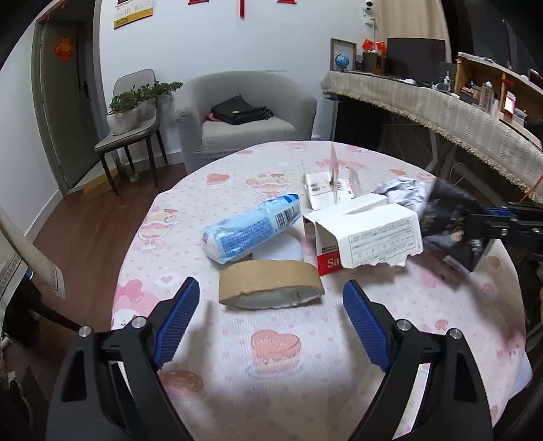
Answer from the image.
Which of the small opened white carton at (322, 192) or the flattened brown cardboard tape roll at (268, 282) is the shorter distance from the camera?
The flattened brown cardboard tape roll
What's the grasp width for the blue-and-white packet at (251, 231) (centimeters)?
2.4 centimeters
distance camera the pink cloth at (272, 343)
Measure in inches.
4.5 inches
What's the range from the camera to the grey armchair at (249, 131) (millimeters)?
927 millimeters
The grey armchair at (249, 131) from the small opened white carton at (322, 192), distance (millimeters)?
819 millimeters
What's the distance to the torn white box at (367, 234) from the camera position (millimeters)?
116 millimeters
